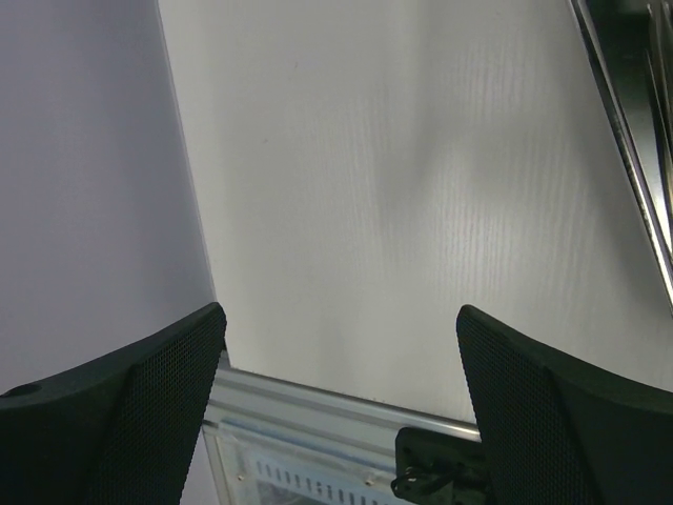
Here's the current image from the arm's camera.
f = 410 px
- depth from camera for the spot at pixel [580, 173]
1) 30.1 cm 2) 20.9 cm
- 2)
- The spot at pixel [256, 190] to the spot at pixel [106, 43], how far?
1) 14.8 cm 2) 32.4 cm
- 1)
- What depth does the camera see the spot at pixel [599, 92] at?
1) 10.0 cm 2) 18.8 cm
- 2)
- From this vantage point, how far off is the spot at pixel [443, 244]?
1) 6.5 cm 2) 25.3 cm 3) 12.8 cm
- 2)
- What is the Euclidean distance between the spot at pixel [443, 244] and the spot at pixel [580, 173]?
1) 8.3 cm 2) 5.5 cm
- 1)
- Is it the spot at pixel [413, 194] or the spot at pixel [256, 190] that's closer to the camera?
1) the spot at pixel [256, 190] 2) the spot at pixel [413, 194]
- 2)
